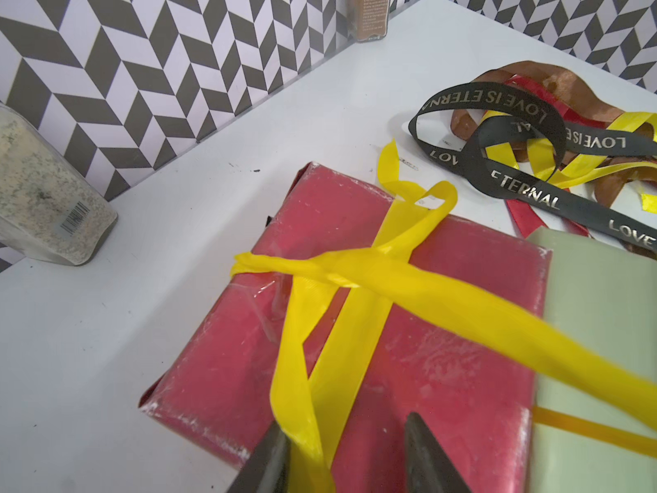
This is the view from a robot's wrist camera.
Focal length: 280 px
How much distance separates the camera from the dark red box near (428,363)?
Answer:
3.9 inches
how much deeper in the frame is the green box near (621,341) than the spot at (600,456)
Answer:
0.9 inches
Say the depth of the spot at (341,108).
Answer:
12.3 inches
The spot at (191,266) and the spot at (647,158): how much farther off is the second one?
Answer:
1.8 inches
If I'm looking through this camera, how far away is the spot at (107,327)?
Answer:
7.4 inches
